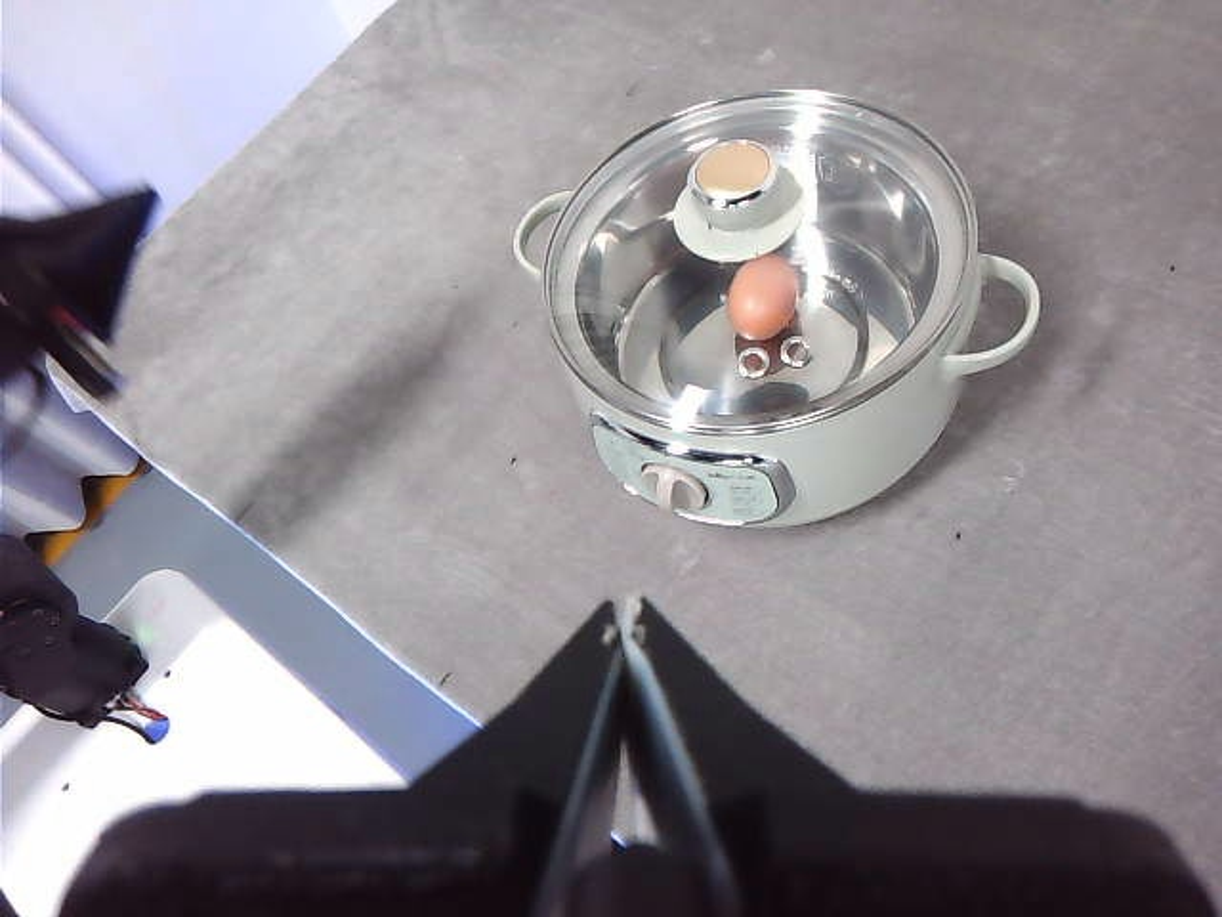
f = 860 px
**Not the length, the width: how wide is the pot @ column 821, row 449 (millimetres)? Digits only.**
245

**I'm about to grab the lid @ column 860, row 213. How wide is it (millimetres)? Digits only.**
238

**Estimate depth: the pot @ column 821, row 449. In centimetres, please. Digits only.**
44.5

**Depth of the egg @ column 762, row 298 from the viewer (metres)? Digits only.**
0.523

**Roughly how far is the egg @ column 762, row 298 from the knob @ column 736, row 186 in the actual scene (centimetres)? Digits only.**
10.4

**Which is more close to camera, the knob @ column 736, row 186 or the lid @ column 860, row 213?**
knob

